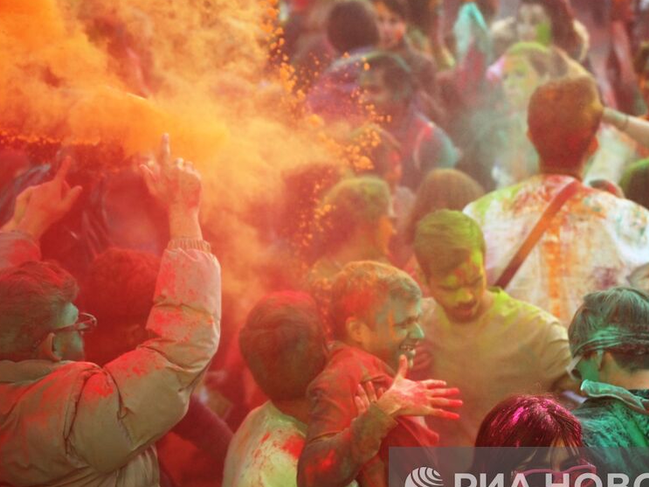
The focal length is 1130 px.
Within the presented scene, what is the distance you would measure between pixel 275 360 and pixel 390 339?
386 mm

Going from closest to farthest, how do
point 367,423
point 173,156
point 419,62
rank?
point 367,423 → point 173,156 → point 419,62

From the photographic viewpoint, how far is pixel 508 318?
13.0ft

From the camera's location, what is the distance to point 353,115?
601cm

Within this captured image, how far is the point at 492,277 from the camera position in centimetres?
429

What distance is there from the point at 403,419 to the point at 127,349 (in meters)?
1.05

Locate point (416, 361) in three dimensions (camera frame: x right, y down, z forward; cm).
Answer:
(32, 42, 398)

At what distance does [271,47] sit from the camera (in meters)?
5.27

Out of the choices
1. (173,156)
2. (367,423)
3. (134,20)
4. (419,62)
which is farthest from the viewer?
(419,62)

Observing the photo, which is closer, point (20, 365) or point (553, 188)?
point (20, 365)

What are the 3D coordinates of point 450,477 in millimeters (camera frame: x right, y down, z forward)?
(402, 747, 3590)

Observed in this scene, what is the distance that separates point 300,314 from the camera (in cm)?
347

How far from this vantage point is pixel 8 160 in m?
5.22

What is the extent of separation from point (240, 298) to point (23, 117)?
117cm

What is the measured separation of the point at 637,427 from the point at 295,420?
3.31 ft

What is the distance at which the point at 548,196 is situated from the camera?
430 cm

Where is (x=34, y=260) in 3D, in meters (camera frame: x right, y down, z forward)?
(-0.98, 0.06, 3.89)

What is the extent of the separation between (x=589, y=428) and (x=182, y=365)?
1.18 m

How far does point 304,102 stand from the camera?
5679mm

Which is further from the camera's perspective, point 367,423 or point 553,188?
point 553,188

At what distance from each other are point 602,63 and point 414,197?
24.3 ft

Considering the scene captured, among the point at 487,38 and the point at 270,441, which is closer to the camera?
the point at 270,441

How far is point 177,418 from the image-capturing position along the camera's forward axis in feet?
11.0
